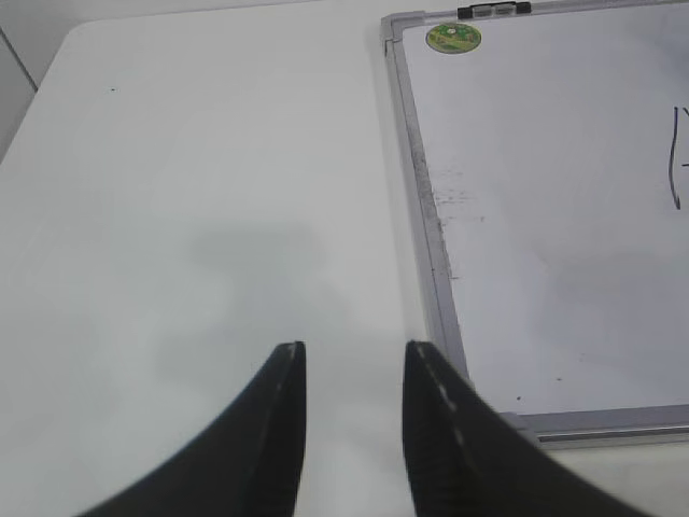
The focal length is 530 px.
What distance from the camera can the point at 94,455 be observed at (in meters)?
0.304

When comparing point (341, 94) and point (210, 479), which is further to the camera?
point (341, 94)

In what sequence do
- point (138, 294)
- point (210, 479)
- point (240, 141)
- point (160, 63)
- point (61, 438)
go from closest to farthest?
1. point (210, 479)
2. point (61, 438)
3. point (138, 294)
4. point (240, 141)
5. point (160, 63)

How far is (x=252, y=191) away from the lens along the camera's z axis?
42.7cm

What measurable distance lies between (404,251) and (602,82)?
0.253m

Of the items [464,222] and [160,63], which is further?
[160,63]

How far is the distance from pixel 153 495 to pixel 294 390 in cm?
3.6

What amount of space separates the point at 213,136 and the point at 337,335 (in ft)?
0.770

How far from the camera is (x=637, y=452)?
11.00 inches

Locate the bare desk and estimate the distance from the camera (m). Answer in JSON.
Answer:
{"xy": [194, 162], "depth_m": 0.455}

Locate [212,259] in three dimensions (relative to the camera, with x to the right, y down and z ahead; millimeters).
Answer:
(-96, 13, 386)

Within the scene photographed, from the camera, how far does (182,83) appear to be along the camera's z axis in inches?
20.88

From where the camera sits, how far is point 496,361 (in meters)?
0.316

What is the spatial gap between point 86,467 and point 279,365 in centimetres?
25.9

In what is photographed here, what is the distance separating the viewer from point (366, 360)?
1.067ft

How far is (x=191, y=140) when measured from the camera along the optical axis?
0.473m

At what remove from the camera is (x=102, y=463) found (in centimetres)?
30.0

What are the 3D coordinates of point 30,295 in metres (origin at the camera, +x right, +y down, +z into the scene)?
(-0.223, 0.039, 0.380)
